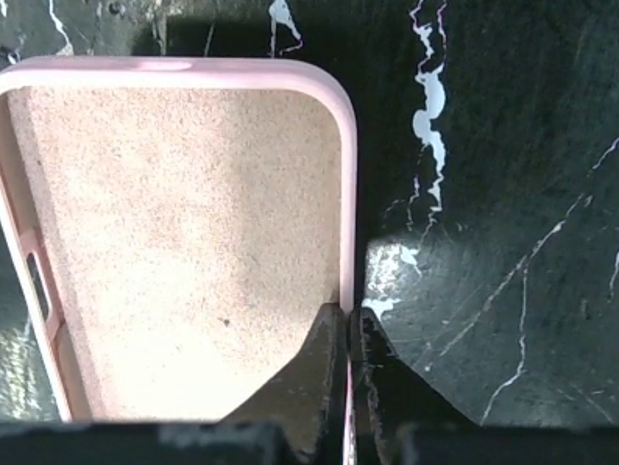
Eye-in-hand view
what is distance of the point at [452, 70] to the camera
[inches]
5.7 inches
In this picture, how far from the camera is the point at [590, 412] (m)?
0.181 meters
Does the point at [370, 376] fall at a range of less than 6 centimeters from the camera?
no
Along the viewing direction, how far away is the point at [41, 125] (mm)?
135 millimeters
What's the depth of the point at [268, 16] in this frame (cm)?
14.8 centimeters
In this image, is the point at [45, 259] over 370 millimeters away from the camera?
no
